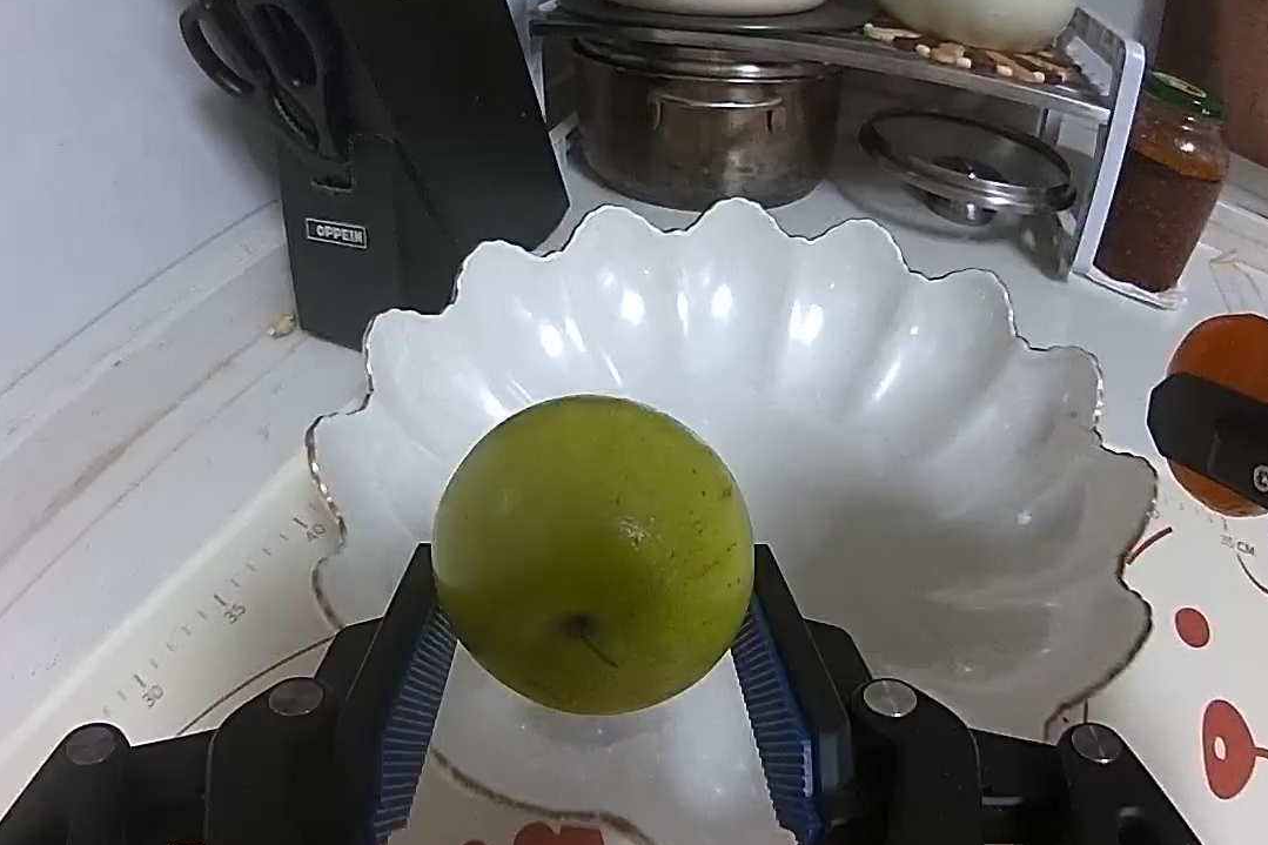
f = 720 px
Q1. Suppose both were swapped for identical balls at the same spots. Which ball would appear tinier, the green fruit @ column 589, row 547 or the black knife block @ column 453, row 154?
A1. the black knife block

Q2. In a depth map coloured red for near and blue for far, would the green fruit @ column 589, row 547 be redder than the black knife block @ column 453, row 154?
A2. yes

